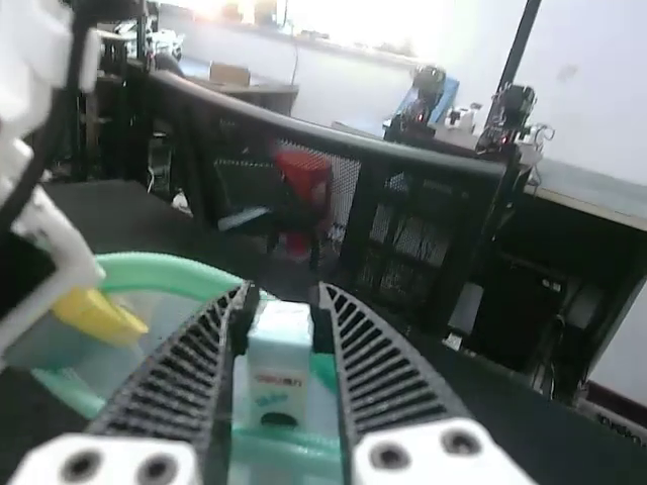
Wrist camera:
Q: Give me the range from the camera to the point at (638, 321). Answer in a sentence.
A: Relative to the camera, the point at (638, 321) sits at a depth of 60.3 in.
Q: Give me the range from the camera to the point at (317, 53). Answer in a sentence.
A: Relative to the camera, the point at (317, 53) sits at a depth of 78.4 in.
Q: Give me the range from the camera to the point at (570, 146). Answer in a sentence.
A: Relative to the camera, the point at (570, 146) sits at a depth of 57.0 in.
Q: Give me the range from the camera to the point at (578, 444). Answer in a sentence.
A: Relative to the camera, the point at (578, 444) sits at a depth of 15.4 in.
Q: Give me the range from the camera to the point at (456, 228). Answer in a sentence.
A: Relative to the camera, the point at (456, 228) sits at a depth of 24.0 in.
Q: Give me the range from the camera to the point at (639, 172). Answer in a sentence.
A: Relative to the camera, the point at (639, 172) sits at a depth of 53.8 in.
